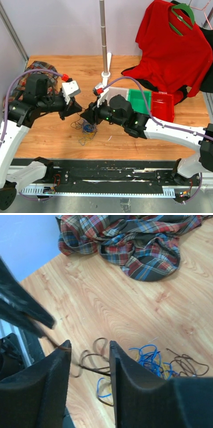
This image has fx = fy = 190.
depth to the plaid cloth located at (129,241) (cm): 44
